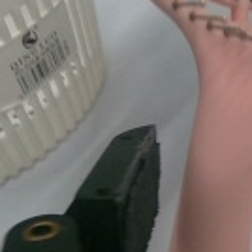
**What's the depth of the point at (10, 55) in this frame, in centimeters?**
Looks like 18.0 centimeters.

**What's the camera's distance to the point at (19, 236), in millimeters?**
The camera is 70 millimeters from the point at (19, 236).

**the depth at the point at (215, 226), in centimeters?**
Its depth is about 10.4 centimeters.

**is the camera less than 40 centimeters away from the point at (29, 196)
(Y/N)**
Y

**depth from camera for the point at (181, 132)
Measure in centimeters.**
It's about 23.0 centimeters away.

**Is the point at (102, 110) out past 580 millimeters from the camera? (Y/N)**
N

